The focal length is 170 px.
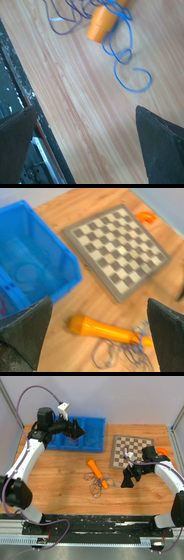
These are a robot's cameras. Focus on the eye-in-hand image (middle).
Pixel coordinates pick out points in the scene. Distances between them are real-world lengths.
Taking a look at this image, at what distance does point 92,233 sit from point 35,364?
18.82 inches

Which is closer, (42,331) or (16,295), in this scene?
(42,331)

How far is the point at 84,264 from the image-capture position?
1.685 ft

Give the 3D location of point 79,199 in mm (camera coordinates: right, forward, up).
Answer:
(-46, 620, 300)

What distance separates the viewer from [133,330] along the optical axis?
18.65 inches

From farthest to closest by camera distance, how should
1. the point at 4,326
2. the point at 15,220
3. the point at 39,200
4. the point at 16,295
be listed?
the point at 39,200
the point at 15,220
the point at 16,295
the point at 4,326

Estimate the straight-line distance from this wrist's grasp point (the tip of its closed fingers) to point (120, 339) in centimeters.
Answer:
31.8

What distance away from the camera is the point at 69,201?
60.2 centimetres

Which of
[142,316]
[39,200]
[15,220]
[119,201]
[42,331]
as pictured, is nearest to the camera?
[42,331]

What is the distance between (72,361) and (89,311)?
132mm

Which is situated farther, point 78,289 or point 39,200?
point 39,200

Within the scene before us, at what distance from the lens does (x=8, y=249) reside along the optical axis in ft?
1.543

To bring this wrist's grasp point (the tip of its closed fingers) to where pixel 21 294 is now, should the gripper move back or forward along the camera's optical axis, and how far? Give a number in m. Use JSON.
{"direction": "forward", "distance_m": 0.178}

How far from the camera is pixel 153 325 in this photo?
12.7cm

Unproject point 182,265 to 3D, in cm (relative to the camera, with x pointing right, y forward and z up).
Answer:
(35.3, 62.8, 5.8)

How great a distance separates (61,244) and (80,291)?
151 mm

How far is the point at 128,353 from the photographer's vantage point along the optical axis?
1.457 feet

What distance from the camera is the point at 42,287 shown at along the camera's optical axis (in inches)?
17.89

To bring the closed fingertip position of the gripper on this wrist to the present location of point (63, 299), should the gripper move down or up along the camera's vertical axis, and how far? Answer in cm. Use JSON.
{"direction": "down", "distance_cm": 3.3}

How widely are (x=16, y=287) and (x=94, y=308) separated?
221mm

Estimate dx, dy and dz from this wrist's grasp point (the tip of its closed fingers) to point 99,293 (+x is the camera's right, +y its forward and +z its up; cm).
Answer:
(1.5, 34.2, -2.1)

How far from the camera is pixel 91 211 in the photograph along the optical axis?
2.005 ft

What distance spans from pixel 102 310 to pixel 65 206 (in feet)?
1.263

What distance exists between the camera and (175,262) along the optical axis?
2.047ft

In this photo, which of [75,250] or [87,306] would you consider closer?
[87,306]

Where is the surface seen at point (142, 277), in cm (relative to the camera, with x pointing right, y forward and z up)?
(16.2, 52.4, 0.7)

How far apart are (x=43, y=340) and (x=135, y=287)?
41.2cm
